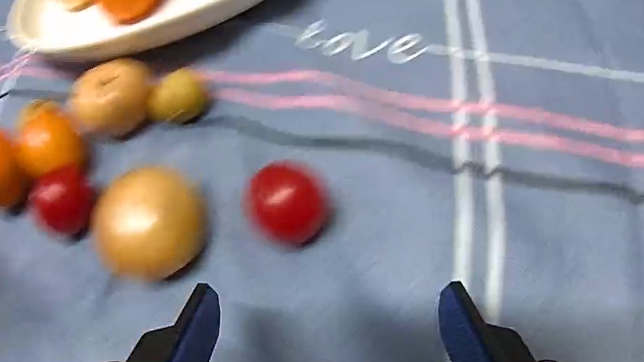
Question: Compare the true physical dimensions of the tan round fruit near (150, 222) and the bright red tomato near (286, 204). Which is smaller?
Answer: The bright red tomato.

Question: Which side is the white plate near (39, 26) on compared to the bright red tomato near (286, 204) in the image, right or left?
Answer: Left.

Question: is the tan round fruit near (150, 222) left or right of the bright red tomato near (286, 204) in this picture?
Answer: Left.

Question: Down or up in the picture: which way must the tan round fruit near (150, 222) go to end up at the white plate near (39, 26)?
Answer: Up.

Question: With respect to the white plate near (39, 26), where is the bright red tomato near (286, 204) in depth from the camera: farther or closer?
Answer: Closer.

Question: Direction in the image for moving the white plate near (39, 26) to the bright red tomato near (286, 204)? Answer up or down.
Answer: Down.

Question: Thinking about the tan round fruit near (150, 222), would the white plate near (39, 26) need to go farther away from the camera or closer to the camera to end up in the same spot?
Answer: Closer.

